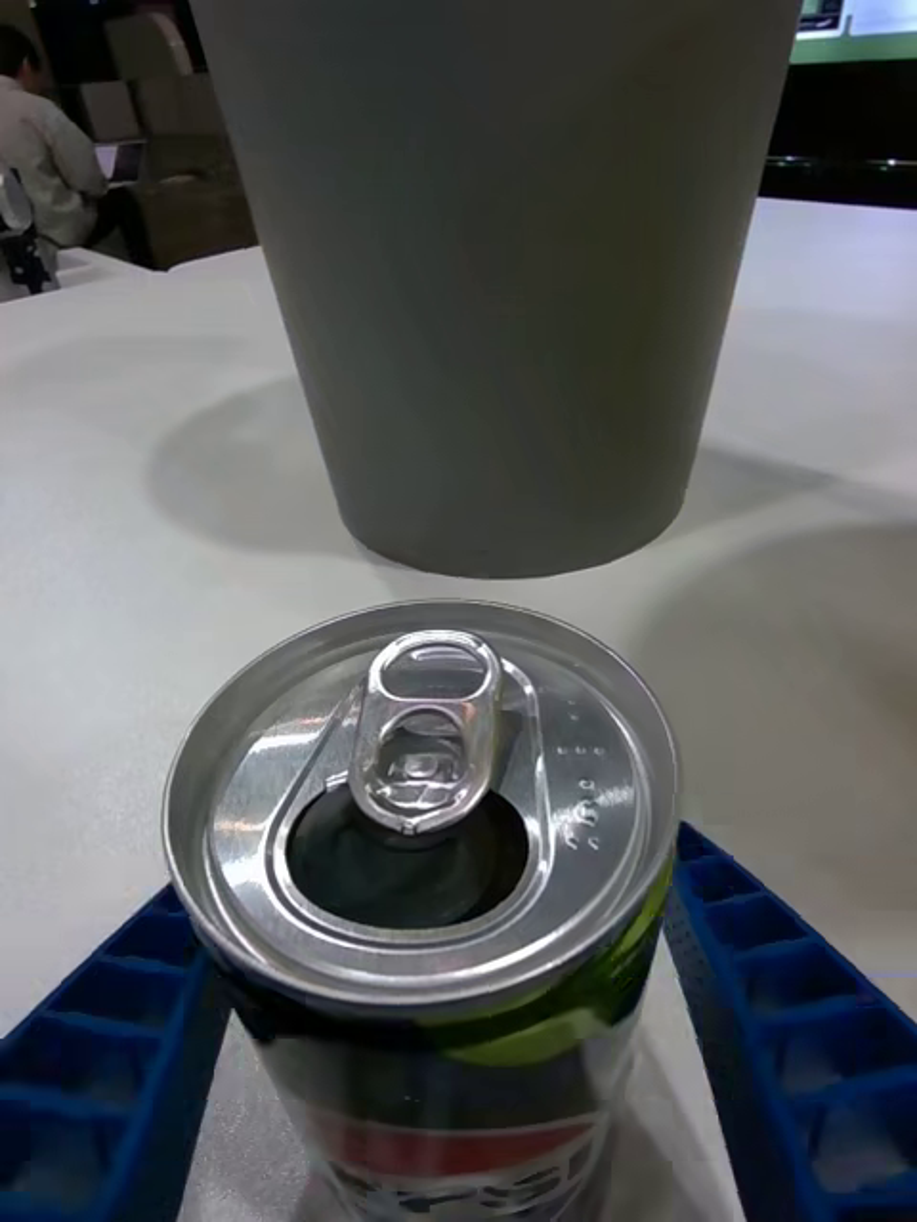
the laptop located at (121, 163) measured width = 18 cm.
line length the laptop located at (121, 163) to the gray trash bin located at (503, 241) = 376 cm.
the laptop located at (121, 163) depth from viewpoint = 316 cm.
